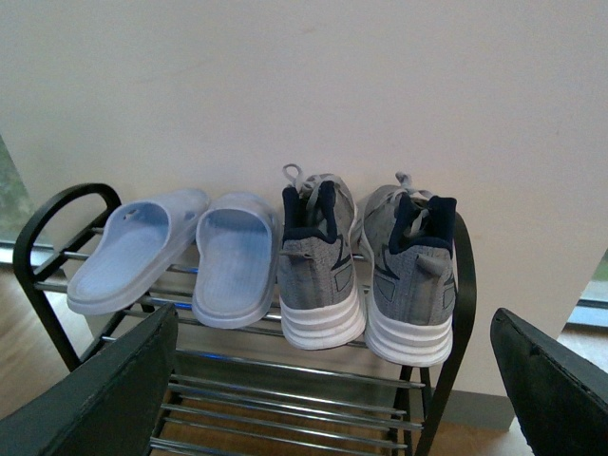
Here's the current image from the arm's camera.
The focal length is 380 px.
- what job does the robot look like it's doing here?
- arranging shoes on a rack
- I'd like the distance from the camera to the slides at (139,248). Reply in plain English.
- The slides at (139,248) has a depth from the camera of 429 millimetres.
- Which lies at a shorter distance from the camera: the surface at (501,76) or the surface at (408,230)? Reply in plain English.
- For the surface at (501,76) versus the surface at (408,230), closer to the camera is the surface at (408,230).
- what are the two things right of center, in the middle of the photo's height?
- a pair of gray sneakers
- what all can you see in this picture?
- a black and silver shoe rack holding two pale blue slides and two gray sneakers, a white wall, a brown floor, and dark gripper fingers at the bottom corners.
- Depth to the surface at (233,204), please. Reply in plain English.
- The distance from the camera to the surface at (233,204) is 461 millimetres.
